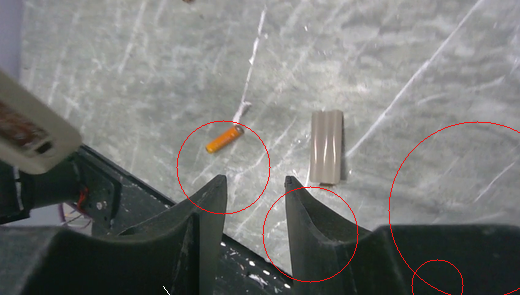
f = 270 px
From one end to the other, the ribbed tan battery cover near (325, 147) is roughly 2.2 inches.
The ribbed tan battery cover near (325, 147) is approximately 0.9 inches in width.
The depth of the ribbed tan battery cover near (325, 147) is 8.2 inches.
